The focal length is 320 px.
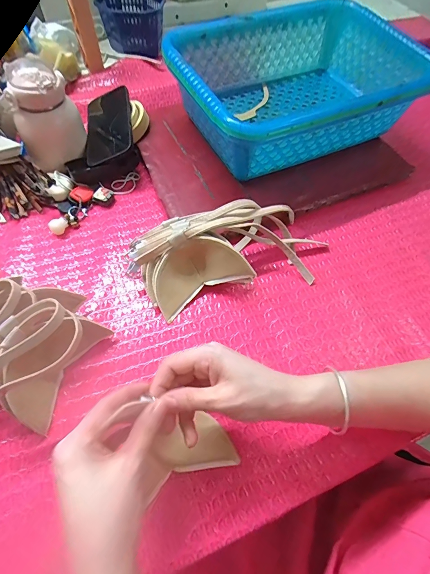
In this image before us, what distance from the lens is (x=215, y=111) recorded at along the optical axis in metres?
0.408

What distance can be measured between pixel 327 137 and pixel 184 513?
0.510 meters

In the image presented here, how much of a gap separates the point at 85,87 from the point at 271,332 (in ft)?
1.816

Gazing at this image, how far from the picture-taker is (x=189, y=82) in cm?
44.3

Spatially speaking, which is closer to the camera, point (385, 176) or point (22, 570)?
point (22, 570)

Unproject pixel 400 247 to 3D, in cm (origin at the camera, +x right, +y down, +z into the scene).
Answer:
(26.6, -5.5, 46.5)

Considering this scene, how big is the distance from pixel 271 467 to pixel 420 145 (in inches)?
24.25

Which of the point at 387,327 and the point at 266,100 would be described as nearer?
the point at 387,327

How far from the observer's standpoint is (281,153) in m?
0.463

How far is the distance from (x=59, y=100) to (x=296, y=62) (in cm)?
44.1

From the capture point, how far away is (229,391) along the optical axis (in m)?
0.236

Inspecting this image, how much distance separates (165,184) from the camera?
491 millimetres

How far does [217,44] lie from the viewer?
1.777 feet

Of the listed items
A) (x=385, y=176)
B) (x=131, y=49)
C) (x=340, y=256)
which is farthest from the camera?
(x=131, y=49)

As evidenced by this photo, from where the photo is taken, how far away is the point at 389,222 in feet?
1.605

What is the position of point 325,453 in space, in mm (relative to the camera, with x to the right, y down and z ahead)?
(110, 166, 308)

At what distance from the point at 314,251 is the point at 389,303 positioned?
0.384 feet

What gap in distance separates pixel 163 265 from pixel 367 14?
0.566 metres

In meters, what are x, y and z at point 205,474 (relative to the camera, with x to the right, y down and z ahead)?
(-0.009, 0.184, 0.298)

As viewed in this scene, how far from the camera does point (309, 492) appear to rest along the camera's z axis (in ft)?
0.965

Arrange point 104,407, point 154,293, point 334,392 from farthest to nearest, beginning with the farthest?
1. point 154,293
2. point 334,392
3. point 104,407

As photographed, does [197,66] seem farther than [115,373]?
Yes

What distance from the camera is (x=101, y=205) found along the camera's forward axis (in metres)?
0.480
